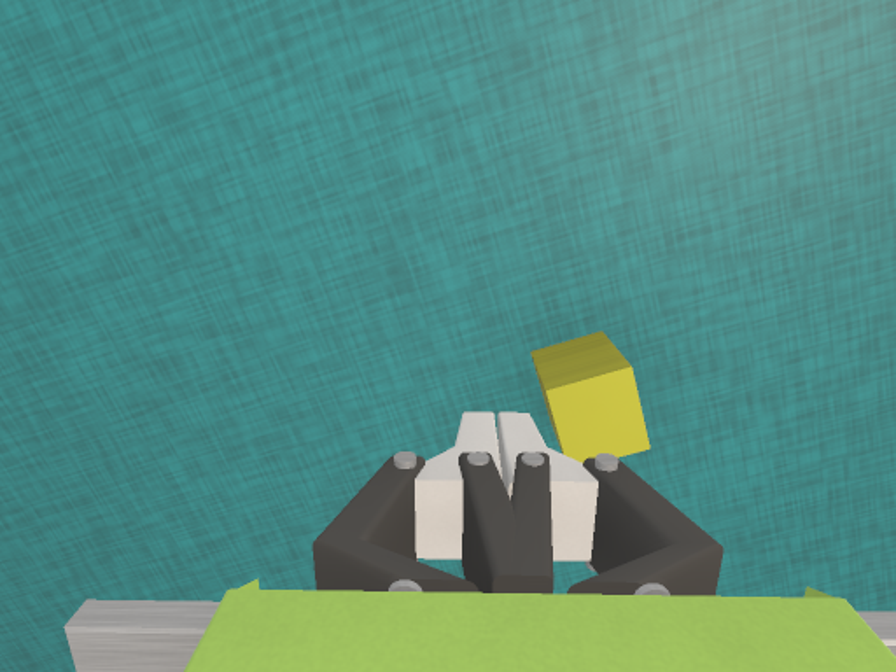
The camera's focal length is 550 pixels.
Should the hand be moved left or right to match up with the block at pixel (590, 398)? Right
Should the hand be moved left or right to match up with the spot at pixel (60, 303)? Left
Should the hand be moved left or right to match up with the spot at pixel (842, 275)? Right
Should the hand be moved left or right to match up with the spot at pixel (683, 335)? Right
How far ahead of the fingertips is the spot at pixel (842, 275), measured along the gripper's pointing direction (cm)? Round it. 5 centimeters
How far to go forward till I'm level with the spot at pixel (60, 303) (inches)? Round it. 2 inches
